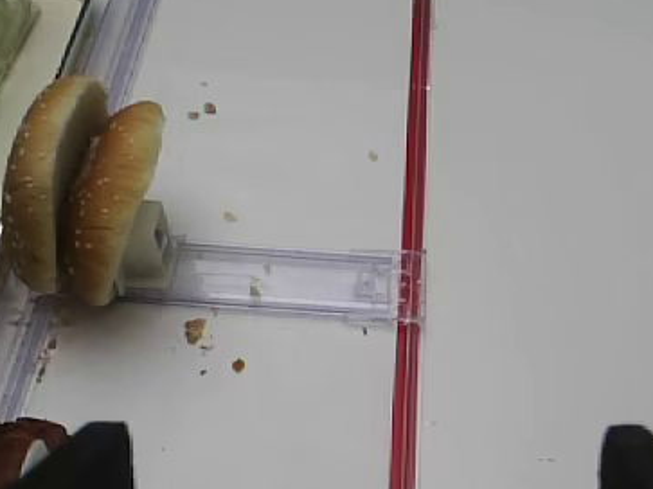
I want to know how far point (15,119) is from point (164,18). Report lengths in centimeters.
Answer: approximately 11 centimetres
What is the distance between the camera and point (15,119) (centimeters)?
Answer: approximately 47 centimetres
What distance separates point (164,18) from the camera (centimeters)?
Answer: approximately 52 centimetres
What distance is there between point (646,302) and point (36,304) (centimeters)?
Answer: approximately 28 centimetres
